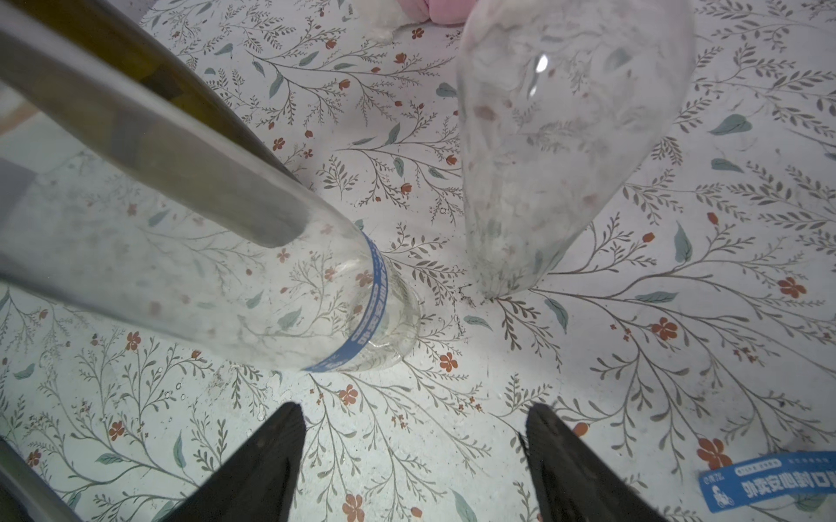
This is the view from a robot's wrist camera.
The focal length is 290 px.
Query: The blue label at (x=753, y=481): how far in front of the fingers, along the direction the hand points in inches?
Result: That'd be 1.8 in.
Query: Compute the x-y correction (gripper frame, no approach) needed to point the gripper at the blue label at (x=753, y=481). [inches]
Result: Shift it 8.5 in to the right and 4.6 in down.
